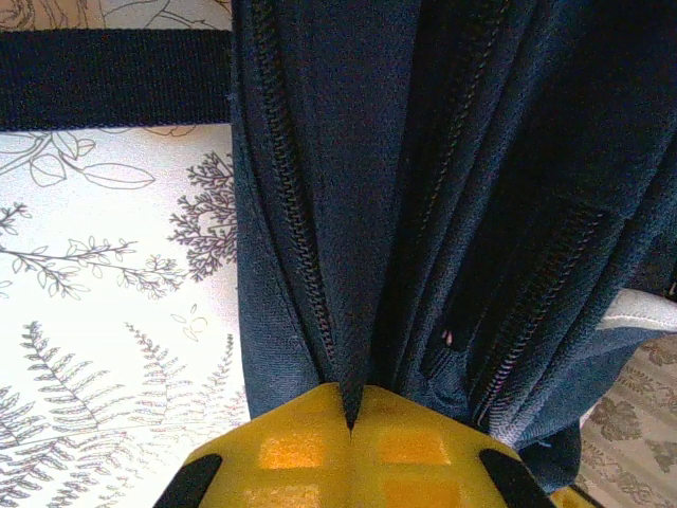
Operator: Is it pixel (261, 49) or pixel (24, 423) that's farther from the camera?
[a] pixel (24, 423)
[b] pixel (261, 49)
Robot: [a]
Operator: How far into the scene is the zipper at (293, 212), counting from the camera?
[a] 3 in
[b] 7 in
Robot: [a]
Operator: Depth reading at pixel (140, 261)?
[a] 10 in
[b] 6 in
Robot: [b]
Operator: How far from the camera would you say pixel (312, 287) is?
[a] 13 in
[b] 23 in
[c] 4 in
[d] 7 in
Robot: [c]
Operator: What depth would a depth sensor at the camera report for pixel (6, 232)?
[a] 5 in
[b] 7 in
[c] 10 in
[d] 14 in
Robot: [a]
